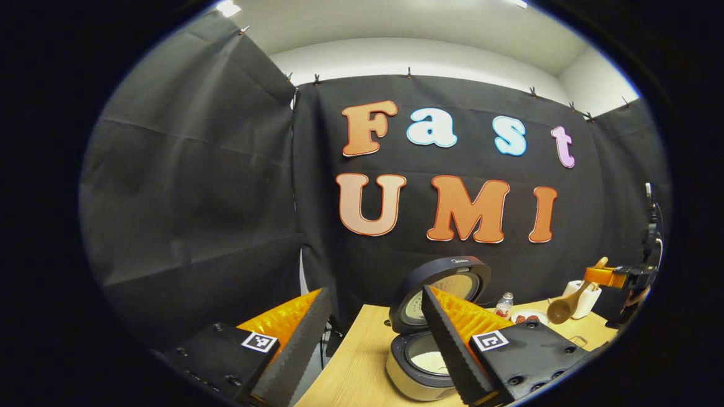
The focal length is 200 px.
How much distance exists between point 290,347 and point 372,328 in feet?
2.396

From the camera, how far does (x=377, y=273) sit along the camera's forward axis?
2.844 ft

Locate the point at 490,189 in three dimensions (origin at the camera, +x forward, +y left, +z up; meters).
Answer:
(0.696, -0.531, 0.069)

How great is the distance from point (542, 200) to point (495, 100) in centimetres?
60.1

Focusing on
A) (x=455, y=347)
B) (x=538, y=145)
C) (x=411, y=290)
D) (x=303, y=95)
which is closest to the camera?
(x=455, y=347)

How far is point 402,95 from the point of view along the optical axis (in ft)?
2.740

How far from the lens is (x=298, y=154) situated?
39.25 inches

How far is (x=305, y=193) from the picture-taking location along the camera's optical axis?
3.265ft

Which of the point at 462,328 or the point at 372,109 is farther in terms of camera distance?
the point at 372,109

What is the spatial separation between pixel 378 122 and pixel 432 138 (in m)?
0.271

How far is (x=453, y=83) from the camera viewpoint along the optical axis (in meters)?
0.758

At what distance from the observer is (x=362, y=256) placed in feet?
2.951

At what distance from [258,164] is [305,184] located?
0.305 meters

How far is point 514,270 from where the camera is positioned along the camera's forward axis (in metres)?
0.643

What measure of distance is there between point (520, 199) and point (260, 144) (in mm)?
1160

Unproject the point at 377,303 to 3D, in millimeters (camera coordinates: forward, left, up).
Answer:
(880, -73, -570)

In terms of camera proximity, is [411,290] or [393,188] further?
[393,188]

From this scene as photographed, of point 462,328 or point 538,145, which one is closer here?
point 462,328

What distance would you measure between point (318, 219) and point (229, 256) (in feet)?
1.744

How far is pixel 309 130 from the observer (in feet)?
3.256

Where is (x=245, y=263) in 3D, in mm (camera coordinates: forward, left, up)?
(594, 421, -241)

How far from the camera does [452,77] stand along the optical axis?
0.802 m

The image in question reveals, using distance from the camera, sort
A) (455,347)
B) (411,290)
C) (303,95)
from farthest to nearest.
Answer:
1. (303,95)
2. (411,290)
3. (455,347)
